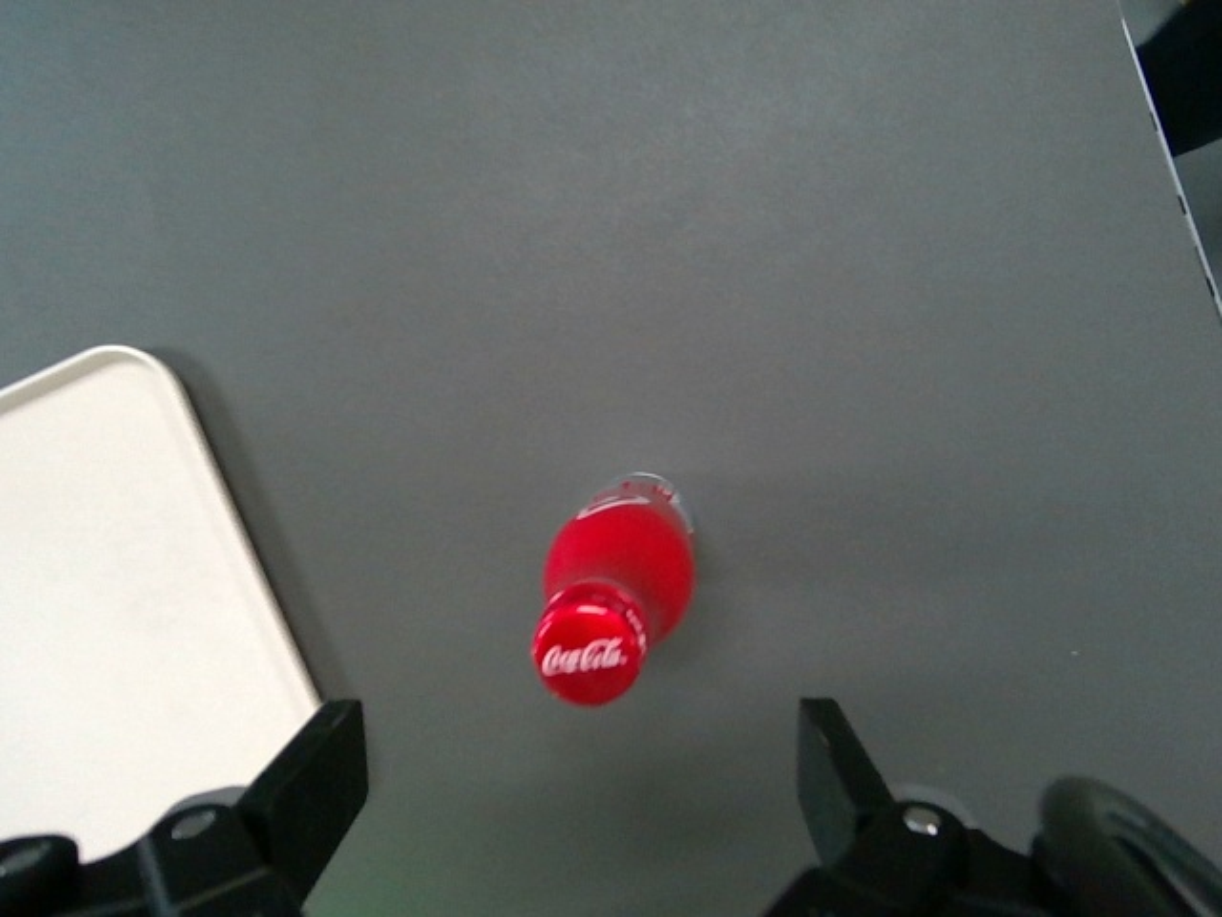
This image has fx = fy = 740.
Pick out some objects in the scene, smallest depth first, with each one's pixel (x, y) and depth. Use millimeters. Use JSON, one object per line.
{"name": "red Coca-Cola bottle", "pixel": [619, 575], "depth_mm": 214}
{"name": "white tray", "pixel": [149, 661], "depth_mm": 378}

